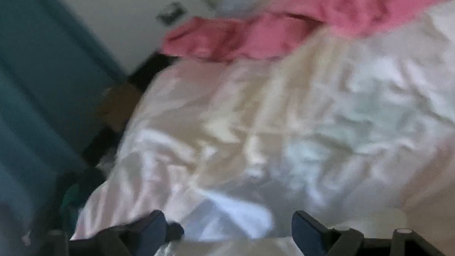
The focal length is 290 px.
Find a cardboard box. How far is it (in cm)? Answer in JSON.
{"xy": [119, 103], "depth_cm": 142.7}
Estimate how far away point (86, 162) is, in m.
1.515
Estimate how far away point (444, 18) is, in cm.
25.4
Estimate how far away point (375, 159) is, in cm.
24.9
